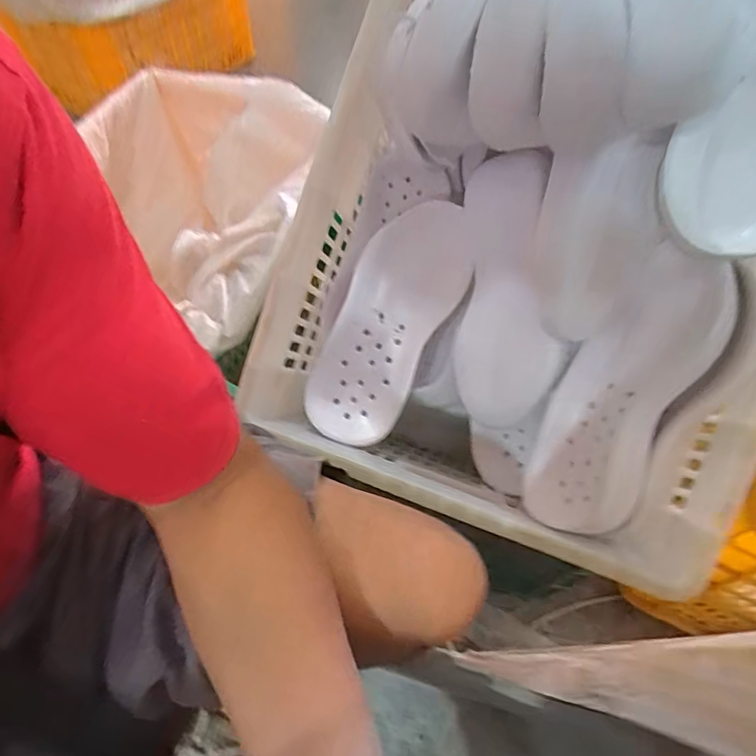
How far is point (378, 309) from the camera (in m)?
0.580
